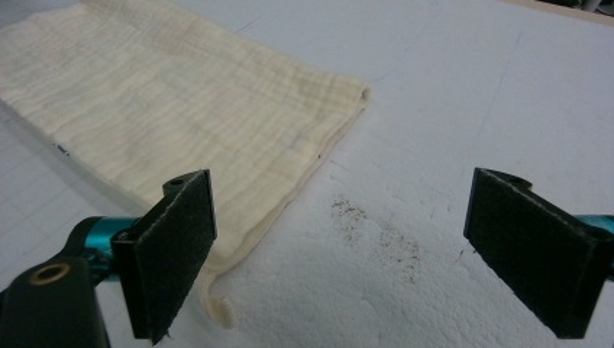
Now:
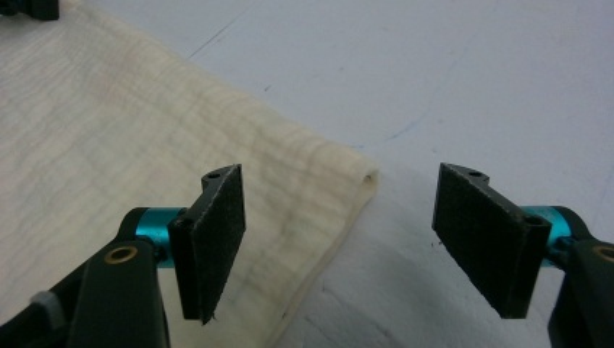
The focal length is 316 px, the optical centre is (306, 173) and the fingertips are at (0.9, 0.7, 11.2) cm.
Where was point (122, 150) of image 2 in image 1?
[196, 80]
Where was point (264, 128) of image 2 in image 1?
[300, 67]
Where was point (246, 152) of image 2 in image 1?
[289, 80]
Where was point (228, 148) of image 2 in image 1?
[275, 78]
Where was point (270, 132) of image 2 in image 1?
[304, 69]
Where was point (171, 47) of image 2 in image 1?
[219, 27]
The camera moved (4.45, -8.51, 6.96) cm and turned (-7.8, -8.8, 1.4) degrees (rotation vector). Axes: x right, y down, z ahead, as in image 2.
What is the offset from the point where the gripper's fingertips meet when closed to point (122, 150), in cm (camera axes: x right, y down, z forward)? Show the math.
Match in image 1: (196, 80)
Lens distortion: small
With the camera's turn undone = (196, 80) rotated by (7.8, 8.8, -1.4) degrees = (241, 38)
Disparity in x = 241 - 122 = 119 px
Pixels from centre = 241 - 306 = -65 px
Depth = (focal length · move right - pixels from centre · move ahead) / disparity = (316 · 4.45 - (-65) · 6.96) / 119 = (1406.2 - (-452.4)) / 119 = 1858.6 / 119 = 15.6 cm
Right of the camera = (x - centre x) · depth / focal length = (122 - 306) · 15.6 / 316 = -9.1 cm
Down from the camera = (y - centre y) · depth / focal length = (150 - 173) · 15.6 / 316 = -1.1 cm
Offset = (right, down, depth) - fingertips = (-9.1, -1.1, 15.6) - (0.9, 0.7, 11.2) = (-10.0, -1.8, 4.4) cm
If I closed now, would that point be between the fingertips? no
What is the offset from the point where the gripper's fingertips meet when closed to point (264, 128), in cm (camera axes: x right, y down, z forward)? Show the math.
Match in image 1: (300, 67)
Lens distortion: small
With the camera's turn undone = (300, 67) rotated by (7.8, 8.8, -1.4) degrees = (347, 15)
Disparity in y = 15 - 128 = -113 px
Pixels from centre = 15 - 173 = -158 px
Depth = (focal length · move down - pixels from centre · move ahead) / disparity = (316 · (-8.51) - (-158) · 6.96) / (-113) = (-2689.16 - (-1099.68)) / (-113) = -1589.48 / (-113) = 14.1 cm
Right of the camera = (x - centre x) · depth / focal length = (264 - 306) · 14.1 / 316 = -1.9 cm
Down from the camera = (y - centre y) · depth / focal length = (128 - 173) · 14.1 / 316 = -2.0 cm
Offset = (right, down, depth) - fingertips = (-1.9, -2.0, 14.1) - (0.9, 0.7, 11.2) = (-2.8, -2.7, 2.9) cm
If I closed now, would that point be between the fingertips? no
